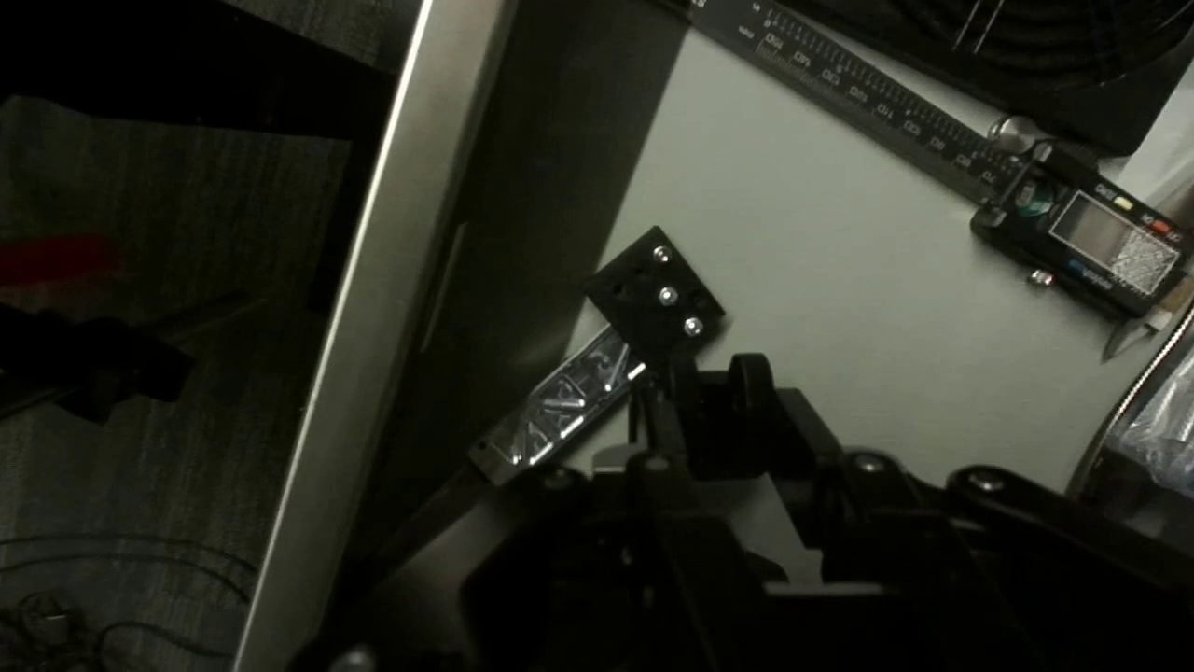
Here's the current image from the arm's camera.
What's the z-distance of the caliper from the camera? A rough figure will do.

21 centimetres

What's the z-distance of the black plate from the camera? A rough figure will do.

21 centimetres

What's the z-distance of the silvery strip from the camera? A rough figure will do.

22 centimetres

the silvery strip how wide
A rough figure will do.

2 centimetres

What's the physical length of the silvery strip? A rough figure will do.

6 centimetres

